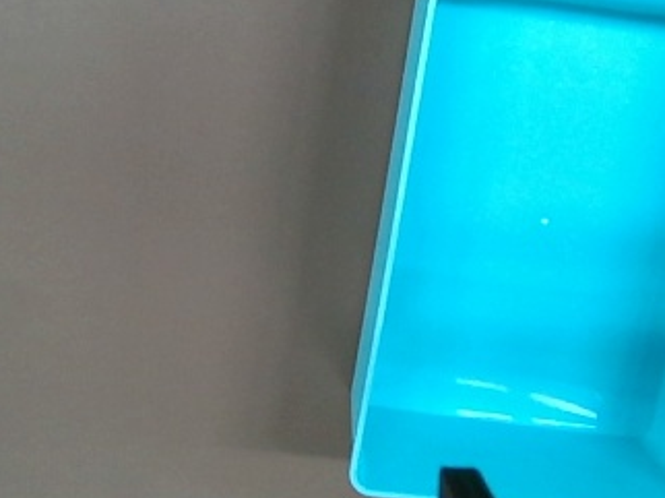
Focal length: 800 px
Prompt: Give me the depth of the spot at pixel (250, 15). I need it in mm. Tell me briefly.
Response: About 510 millimetres.

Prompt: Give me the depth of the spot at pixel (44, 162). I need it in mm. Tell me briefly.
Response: About 526 millimetres.

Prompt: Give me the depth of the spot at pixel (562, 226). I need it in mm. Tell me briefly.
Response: About 562 millimetres.

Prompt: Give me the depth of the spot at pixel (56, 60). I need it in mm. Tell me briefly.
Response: About 508 millimetres.

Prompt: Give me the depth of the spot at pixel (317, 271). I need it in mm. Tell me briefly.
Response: About 562 millimetres.

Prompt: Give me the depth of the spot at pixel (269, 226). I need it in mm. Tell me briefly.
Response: About 551 millimetres.

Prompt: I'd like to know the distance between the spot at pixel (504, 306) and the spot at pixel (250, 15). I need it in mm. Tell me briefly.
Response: Approximately 266 millimetres.

